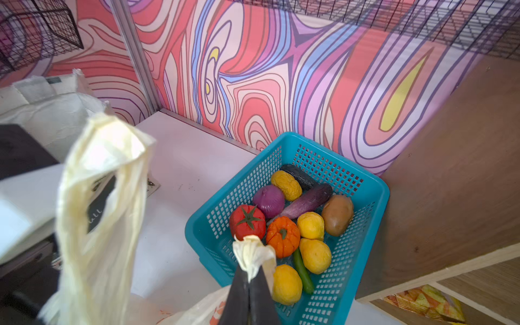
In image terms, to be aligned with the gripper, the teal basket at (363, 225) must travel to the left.
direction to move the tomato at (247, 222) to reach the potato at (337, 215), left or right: right
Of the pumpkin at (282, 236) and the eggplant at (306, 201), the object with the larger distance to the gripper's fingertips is the eggplant.
